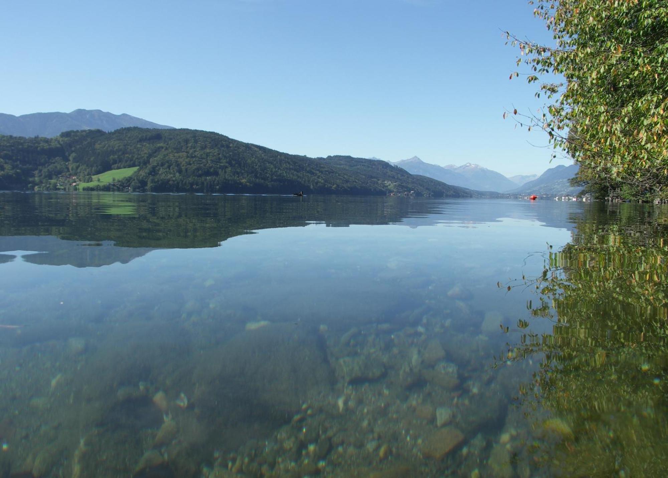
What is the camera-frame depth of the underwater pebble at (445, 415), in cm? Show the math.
Opposite edges: (441, 407), (441, 426)
True size across the view ≈ 29.9 cm
Size in pixels = 426 − 407 = 19 px
Focal length ≈ 390 px
Distance from the camera = focal length × true size ÷ size in pixels = 390 × 29.9 ÷ 19 = 613.7 cm
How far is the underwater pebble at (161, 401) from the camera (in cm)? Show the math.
Opposite edges: (153, 395), (168, 410)
True size across the view ≈ 32.0 cm
Size in pixels = √((168 − 153)² + (410 − 395)²) = 21 px
Distance from the camera = focal length × true size ÷ size in pixels = 390 × 32.0 ÷ 21 = 594.3 cm
